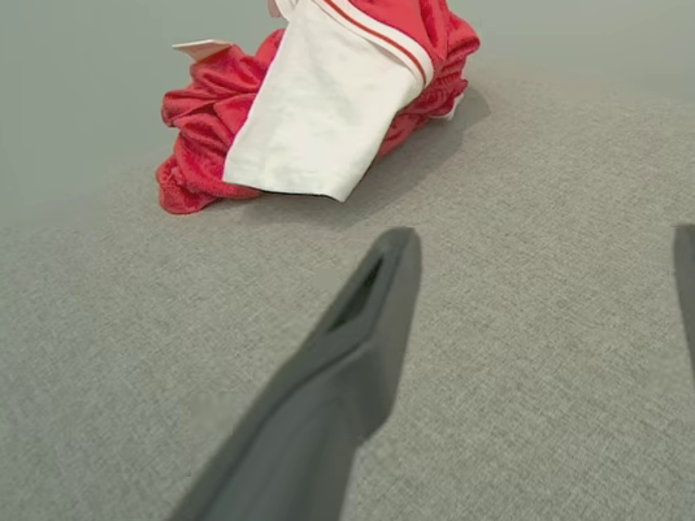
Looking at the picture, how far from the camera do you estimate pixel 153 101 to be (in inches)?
43.28

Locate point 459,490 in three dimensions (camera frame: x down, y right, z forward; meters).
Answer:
(0.077, 0.038, 0.221)

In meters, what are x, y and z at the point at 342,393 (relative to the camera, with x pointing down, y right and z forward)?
(0.016, 0.000, 0.083)

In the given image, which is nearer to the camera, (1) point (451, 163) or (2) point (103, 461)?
(2) point (103, 461)

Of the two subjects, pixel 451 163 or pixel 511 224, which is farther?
pixel 451 163

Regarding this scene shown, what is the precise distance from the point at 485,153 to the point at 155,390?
0.222m

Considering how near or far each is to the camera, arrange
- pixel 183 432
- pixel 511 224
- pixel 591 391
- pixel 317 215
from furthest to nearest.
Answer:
1. pixel 317 215
2. pixel 511 224
3. pixel 183 432
4. pixel 591 391

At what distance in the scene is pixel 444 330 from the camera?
279 mm

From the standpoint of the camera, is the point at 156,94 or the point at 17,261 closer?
the point at 17,261

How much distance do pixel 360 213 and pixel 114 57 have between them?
31.93 inches

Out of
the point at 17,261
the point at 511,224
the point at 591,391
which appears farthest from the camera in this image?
the point at 17,261

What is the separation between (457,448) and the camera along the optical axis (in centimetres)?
23.3

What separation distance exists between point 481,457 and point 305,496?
0.551ft

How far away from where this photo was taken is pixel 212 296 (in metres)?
0.349

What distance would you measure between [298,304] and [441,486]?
125 millimetres

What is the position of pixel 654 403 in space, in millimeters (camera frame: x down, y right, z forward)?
(53, 109, 218)

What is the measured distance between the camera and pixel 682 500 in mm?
189

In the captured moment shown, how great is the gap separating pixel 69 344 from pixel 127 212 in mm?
119

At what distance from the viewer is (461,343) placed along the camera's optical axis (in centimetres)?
27.0

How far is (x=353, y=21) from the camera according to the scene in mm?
382

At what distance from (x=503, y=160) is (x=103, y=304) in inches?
9.04

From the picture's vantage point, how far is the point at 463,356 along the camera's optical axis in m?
0.264

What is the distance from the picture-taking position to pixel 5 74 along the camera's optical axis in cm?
98.9
